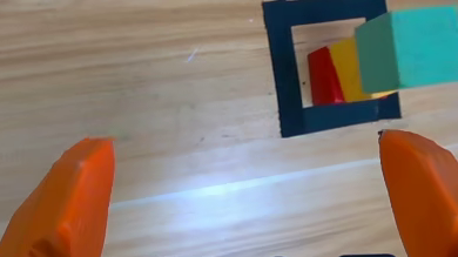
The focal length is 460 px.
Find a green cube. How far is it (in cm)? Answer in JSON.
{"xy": [410, 48], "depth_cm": 23.6}
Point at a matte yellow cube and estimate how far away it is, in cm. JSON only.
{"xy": [344, 54], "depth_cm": 29.6}
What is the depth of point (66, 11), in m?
0.320
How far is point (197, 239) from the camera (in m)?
0.334
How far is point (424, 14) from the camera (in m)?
0.238
